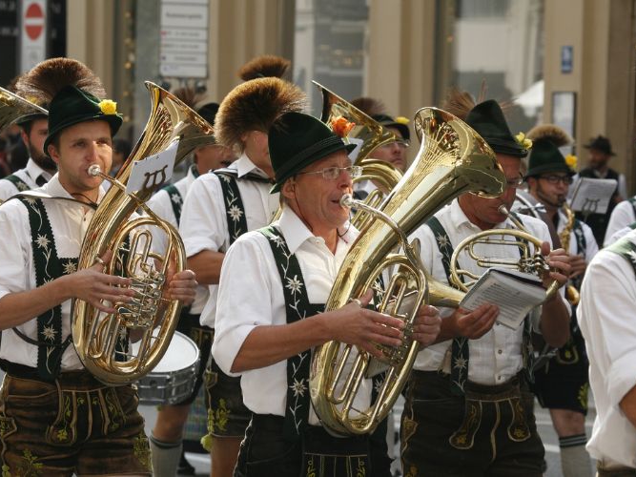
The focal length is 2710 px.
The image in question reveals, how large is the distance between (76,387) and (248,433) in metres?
1.13

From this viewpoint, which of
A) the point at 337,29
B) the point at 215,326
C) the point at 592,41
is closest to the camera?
the point at 215,326

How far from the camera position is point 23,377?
977 cm

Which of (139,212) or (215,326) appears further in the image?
(139,212)

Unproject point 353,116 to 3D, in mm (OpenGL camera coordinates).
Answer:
(172, 594, -13241)

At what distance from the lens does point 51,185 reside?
10.0 metres

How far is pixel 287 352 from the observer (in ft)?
26.9

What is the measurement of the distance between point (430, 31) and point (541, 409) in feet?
47.0

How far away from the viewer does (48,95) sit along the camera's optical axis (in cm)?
1036

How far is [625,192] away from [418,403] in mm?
16780

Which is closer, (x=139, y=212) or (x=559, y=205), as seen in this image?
(x=139, y=212)

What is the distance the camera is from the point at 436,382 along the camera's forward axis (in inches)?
402

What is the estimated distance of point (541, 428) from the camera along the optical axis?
60.0 feet

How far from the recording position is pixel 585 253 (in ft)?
49.2

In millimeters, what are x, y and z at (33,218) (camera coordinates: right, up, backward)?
(-1023, 70, -9746)

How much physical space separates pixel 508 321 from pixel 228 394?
2806 mm

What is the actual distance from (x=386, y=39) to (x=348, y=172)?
992 inches

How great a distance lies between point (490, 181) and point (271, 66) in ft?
14.1

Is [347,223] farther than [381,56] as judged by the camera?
No

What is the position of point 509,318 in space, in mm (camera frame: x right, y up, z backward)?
(660, -274, -9333)

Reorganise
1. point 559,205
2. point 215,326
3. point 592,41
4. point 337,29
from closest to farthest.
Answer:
point 215,326 → point 559,205 → point 592,41 → point 337,29

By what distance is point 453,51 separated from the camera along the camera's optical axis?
34414mm

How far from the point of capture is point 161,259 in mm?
9988
